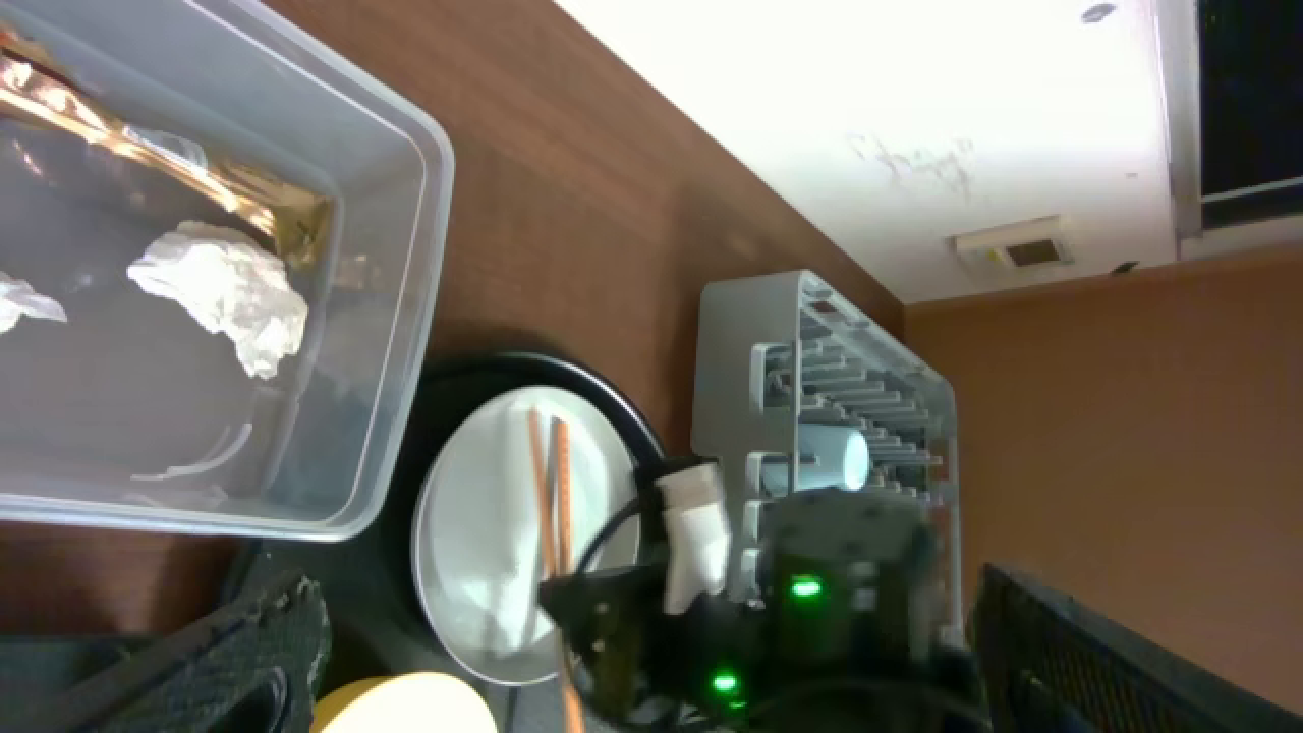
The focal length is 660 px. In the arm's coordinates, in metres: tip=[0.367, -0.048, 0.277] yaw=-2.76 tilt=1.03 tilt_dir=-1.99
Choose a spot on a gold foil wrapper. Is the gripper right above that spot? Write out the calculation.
Gold foil wrapper: at (281, 210)
Where the gripper would land: (196, 533)
Gap right in the picture ≈ 0.034 m
Gap up in the picture ≈ 0.145 m
Picture right, in the arm's axes = (cos(yaw), sin(yaw)) = (cos(-2.76), sin(-2.76)) = (-0.928, -0.372)
Picture up, in the arm's axes = (-sin(yaw), cos(yaw)) = (0.372, -0.928)
Move = gap right × picture right + gap up × picture up = 0.034 × (-0.928, -0.372) + 0.145 × (0.372, -0.928) = (0.022, -0.147) m
New position = tip + move = (0.367, -0.048) + (0.022, -0.147) = (0.389, -0.195) m
Length of the move = √(0.022² + (-0.147)²) = 0.149 m
Lined up (within 0.02 m)? 0.149 ≥ 0.02, so no
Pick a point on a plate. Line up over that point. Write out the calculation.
Plate: at (477, 562)
Where the gripper would land: (196, 533)
Gap right in the picture ≈ 0.181 m
Gap up in the picture ≈ -0.029 m
Picture right, in the arm's axes = (cos(yaw), sin(yaw)) = (cos(-2.76), sin(-2.76)) = (-0.928, -0.372)
Picture up, in the arm's axes = (-sin(yaw), cos(yaw)) = (0.372, -0.928)
Move = gap right × picture right + gap up × picture up = 0.181 × (-0.928, -0.372) + (-0.029) × (0.372, -0.928) = (-0.179, -0.040) m
New position = tip + move = (0.367, -0.048) + (-0.179, -0.040) = (0.188, -0.088) m
Length of the move = √((-0.179)² + (-0.040)²) = 0.183 m
Already lined up (within 0.02 m)? 0.183 ≥ 0.02, so no
